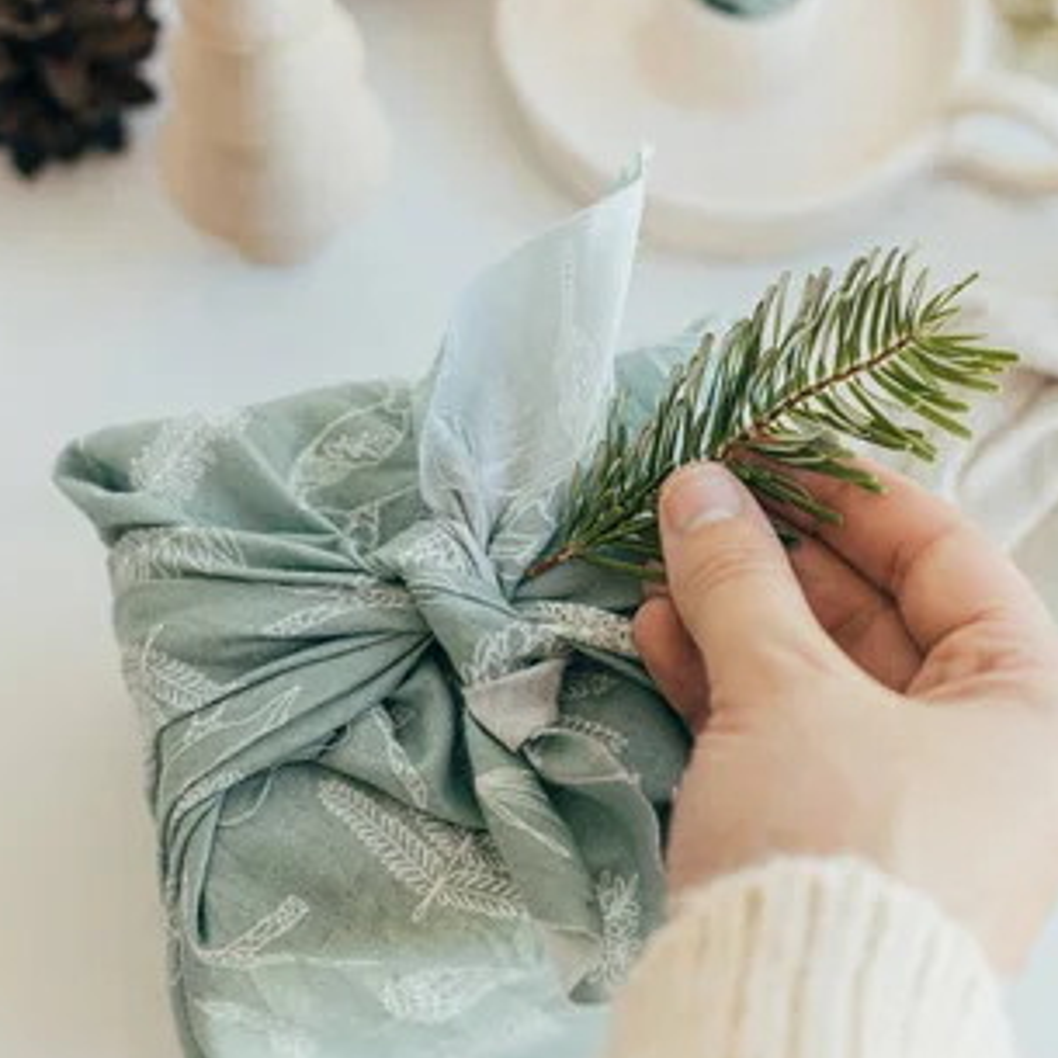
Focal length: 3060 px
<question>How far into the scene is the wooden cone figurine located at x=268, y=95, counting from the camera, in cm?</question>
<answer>72.8cm.</answer>
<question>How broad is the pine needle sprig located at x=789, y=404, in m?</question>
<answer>0.045m.</answer>
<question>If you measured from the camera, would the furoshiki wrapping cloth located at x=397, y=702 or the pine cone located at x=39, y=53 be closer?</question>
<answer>The furoshiki wrapping cloth.</answer>
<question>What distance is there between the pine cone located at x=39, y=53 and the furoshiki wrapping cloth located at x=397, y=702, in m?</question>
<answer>0.243m.</answer>
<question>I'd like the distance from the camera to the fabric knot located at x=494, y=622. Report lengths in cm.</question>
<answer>62.6cm.</answer>
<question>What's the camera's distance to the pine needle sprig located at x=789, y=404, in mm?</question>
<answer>621mm.</answer>
